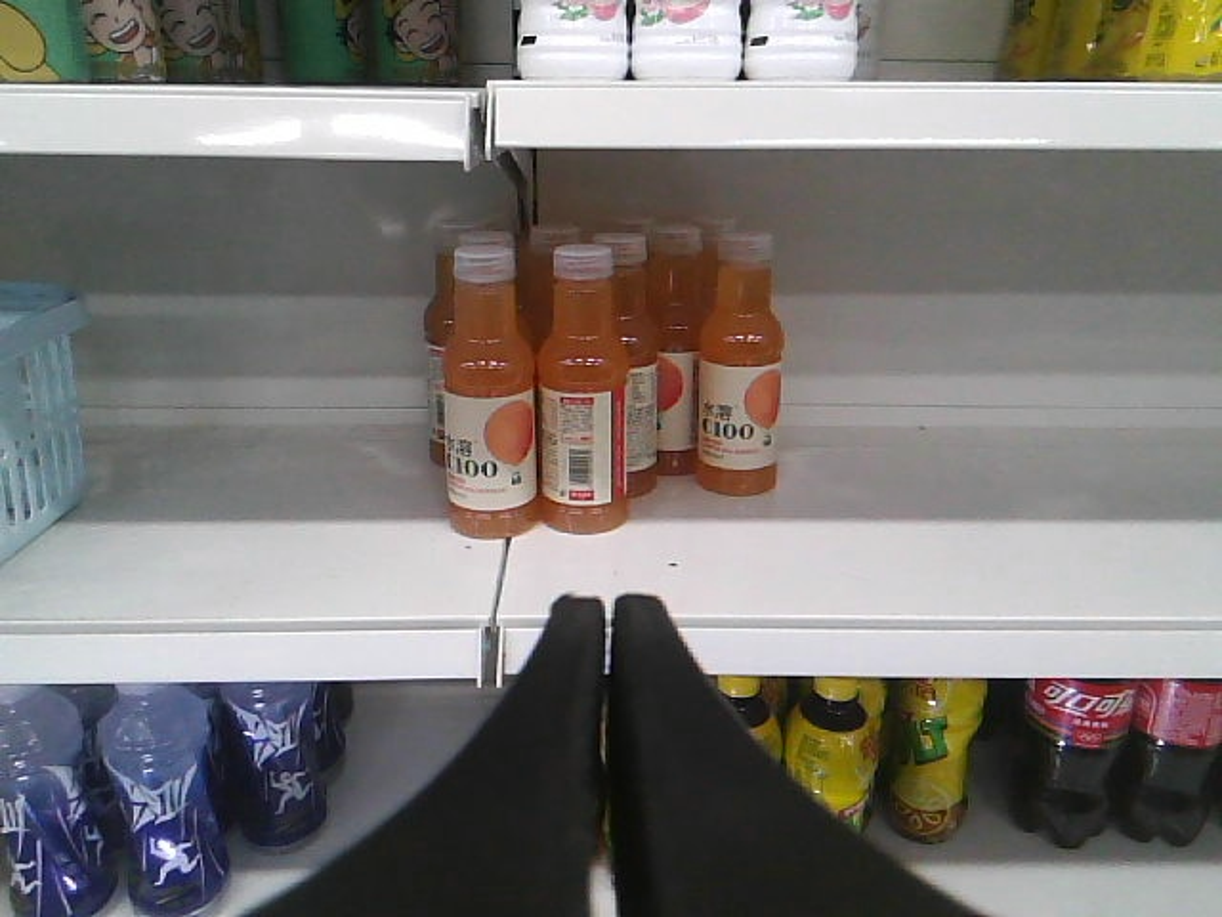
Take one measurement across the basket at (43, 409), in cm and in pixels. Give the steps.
True span ≈ 17.1 cm
Edges: (43, 285), (43, 530)
Span in pixels = 530 - 285 = 245 px
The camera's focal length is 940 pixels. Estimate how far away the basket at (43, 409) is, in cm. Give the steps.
Distance = focal length × true span / span in pixels = 940 × 17.1 / 245 = 65.6 cm
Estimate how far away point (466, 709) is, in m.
0.95
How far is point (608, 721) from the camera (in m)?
0.10
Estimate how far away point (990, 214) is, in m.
0.82
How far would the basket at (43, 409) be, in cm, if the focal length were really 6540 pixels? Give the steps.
Distance = focal length × true span / span in pixels = 6540 × 17.1 / 245 = 456.5 cm
